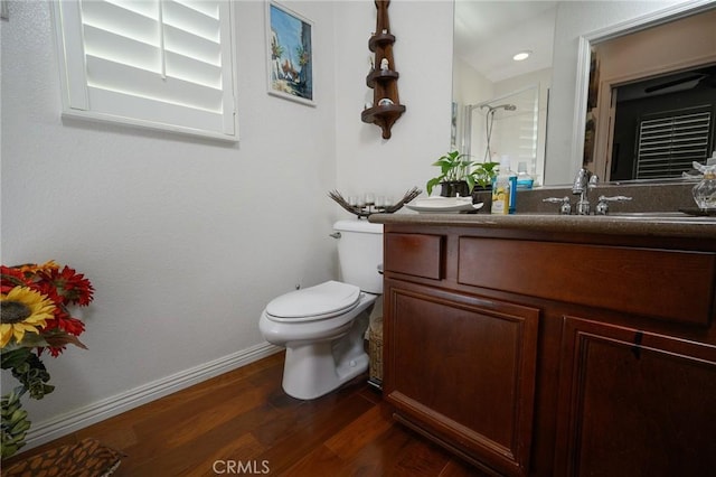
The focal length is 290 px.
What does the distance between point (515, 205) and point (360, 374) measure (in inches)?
41.8

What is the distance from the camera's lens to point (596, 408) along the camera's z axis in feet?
2.11

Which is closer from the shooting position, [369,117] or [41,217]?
[41,217]

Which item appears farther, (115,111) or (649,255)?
(115,111)

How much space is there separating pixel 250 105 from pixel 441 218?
1190 millimetres

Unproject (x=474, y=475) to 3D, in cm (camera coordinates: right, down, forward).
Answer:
(37, 74, 91)

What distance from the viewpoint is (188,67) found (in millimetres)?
1259

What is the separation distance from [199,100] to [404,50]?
1.06 m

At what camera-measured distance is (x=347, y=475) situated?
0.91m

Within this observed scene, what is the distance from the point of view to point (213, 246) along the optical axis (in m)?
1.40

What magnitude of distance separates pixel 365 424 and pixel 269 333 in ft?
1.69

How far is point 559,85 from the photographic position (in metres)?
1.14

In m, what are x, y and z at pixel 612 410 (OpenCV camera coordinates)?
(0.55, 0.37, 0.63)

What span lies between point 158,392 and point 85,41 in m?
1.39

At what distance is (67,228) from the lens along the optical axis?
1048 millimetres

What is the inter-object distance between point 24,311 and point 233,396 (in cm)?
81

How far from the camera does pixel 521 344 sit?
0.73 meters

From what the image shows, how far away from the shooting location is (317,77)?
178cm

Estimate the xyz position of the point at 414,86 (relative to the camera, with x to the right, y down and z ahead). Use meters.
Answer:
(0.30, -0.80, 1.52)

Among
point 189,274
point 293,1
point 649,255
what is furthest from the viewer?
point 293,1

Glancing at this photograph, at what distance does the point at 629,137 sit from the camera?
101 centimetres

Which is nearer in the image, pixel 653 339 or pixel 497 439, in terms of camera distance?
pixel 653 339

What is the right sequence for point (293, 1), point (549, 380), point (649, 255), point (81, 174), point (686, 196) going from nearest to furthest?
point (649, 255) → point (549, 380) → point (686, 196) → point (81, 174) → point (293, 1)
